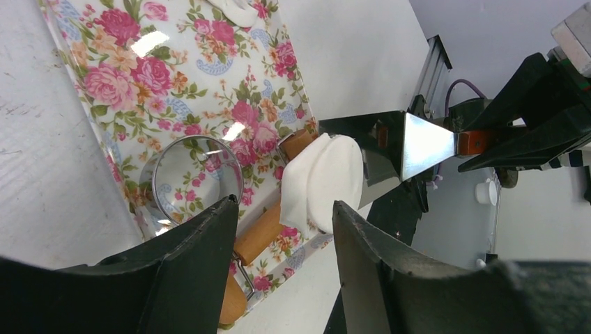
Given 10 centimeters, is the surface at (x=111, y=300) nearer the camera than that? Yes
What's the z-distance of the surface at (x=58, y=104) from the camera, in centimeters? 19.4 centimeters
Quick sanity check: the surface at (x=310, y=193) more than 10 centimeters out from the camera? Yes
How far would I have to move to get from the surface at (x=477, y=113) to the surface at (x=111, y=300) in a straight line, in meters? 0.503 meters
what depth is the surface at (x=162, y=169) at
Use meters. 0.234 meters
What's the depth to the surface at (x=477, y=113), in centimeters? 44.0 centimeters
